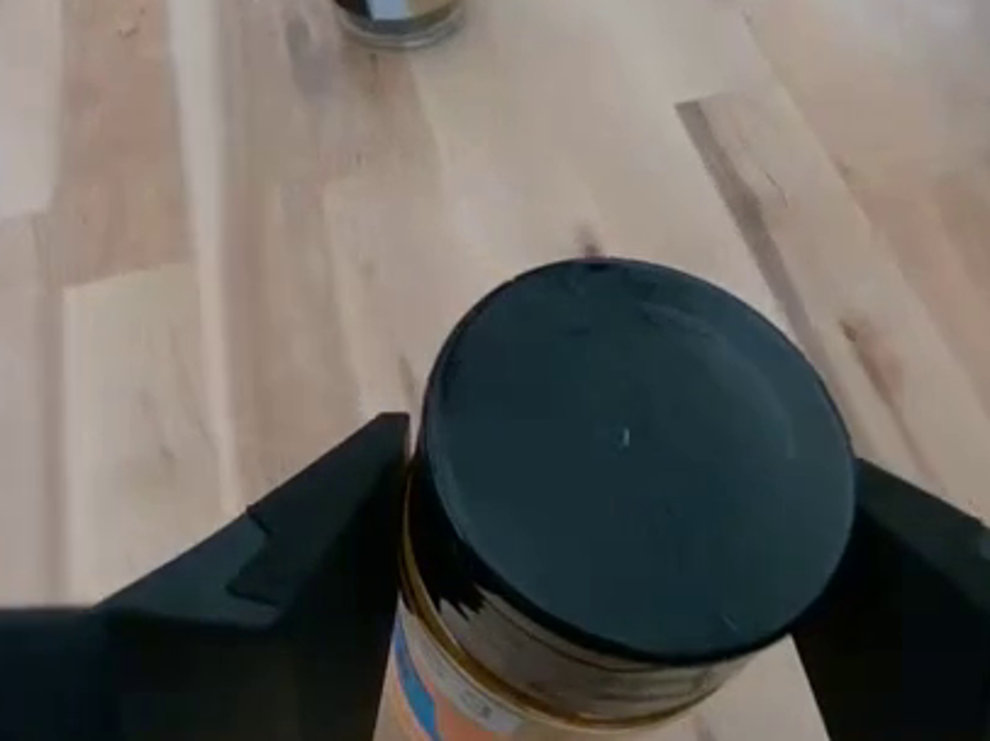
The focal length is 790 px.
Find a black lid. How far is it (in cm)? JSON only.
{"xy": [635, 437], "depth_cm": 7.6}
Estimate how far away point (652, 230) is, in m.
0.269
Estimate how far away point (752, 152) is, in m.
0.285
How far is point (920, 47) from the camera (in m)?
0.309
